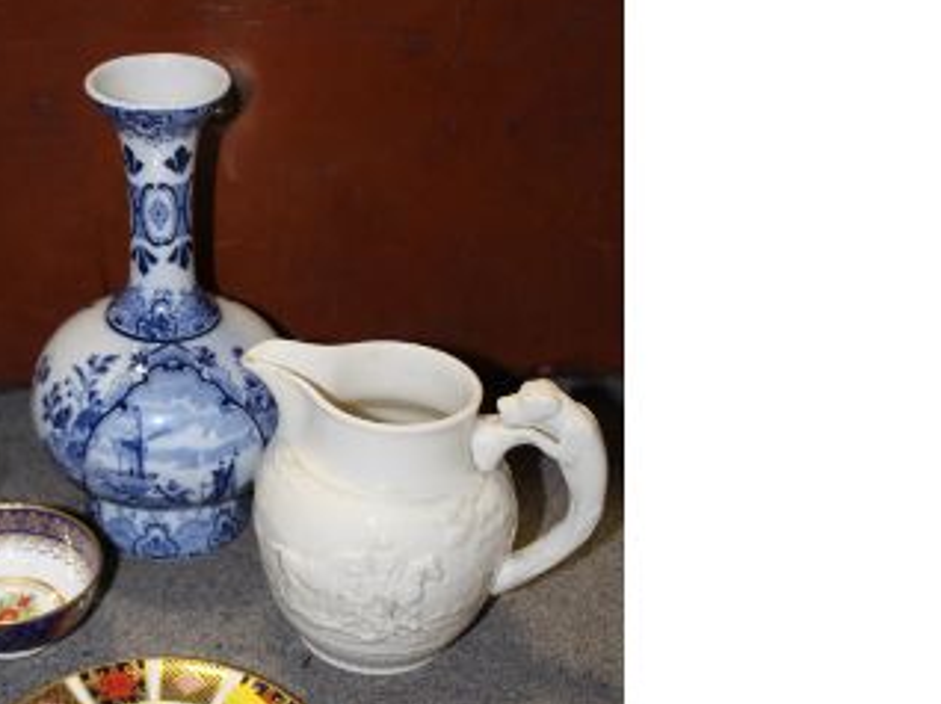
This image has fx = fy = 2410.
Q1. What's the span of the blue and white vase along its longest direction?
A1. 23 centimeters

Q2. Hey, how wide's the white cream jug?
A2. 15 centimeters

Q3. Would you say the blue and white vase is wider than 22 centimeters?
A3. no

Q4. Any idea how far the white cream jug @ x=403, y=495 is from the small ceramic bowl @ x=7, y=578?
A4. 21 centimeters

